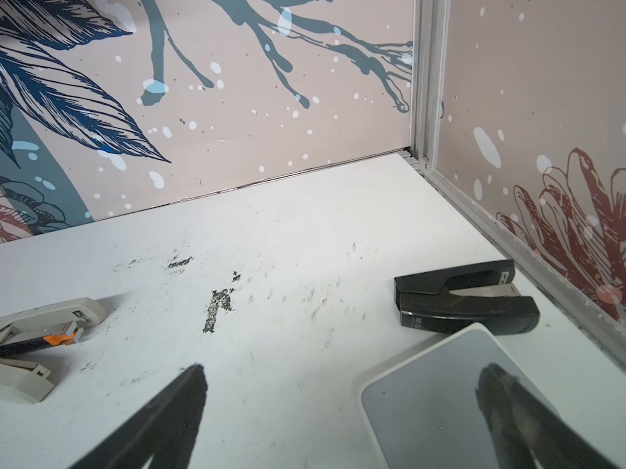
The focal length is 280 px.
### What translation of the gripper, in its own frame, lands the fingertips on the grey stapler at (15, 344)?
left: 27.5 cm / down: 10.1 cm / forward: 9.9 cm

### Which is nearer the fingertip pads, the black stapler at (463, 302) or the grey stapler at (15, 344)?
the black stapler

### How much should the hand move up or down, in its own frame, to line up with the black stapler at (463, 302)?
down: 5.9 cm

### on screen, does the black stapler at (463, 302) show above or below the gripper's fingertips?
above

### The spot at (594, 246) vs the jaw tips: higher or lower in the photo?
higher

